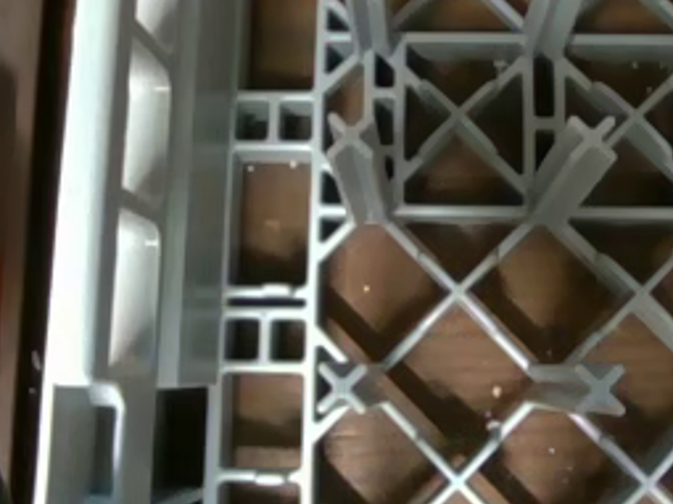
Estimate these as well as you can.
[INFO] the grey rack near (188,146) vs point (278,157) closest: The grey rack near (188,146)
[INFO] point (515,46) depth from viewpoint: 262 mm
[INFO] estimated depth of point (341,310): 271 mm
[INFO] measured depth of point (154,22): 217 mm
